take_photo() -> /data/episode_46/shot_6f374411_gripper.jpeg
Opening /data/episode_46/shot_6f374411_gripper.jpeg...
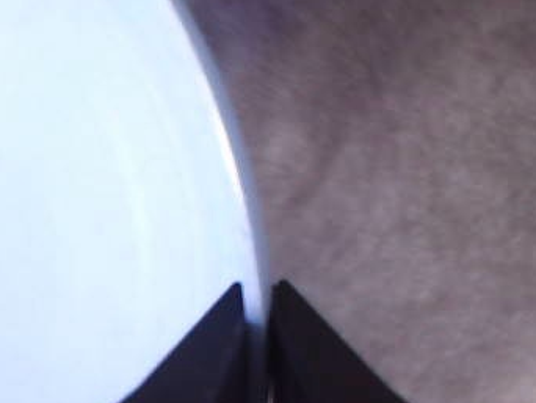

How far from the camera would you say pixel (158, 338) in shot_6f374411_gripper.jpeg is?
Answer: 14.6 cm
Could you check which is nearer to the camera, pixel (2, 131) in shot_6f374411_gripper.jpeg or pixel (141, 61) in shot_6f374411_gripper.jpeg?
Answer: pixel (141, 61) in shot_6f374411_gripper.jpeg
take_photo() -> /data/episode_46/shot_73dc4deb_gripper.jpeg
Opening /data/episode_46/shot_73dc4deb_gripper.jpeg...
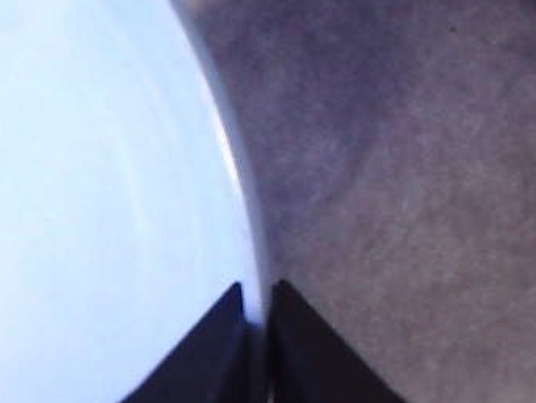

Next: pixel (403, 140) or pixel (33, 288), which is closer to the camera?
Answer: pixel (33, 288)
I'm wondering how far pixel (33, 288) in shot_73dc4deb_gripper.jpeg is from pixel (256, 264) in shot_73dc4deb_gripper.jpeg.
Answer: 8.5 cm
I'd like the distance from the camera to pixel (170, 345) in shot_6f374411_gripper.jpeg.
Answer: 14.4 cm
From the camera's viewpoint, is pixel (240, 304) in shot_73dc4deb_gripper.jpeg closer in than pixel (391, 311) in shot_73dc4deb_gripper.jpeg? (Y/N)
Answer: Y
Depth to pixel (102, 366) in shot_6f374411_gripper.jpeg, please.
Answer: 15.7 cm
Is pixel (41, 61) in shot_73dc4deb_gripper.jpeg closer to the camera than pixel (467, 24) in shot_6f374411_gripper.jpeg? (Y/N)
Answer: Y
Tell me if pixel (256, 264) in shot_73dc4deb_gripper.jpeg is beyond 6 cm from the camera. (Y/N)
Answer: Y
